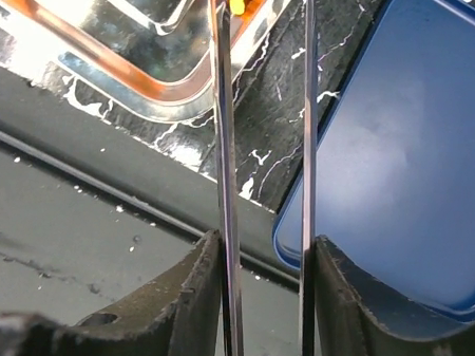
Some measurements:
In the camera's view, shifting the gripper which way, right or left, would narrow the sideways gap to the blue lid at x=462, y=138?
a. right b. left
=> a
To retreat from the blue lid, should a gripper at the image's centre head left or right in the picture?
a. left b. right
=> a
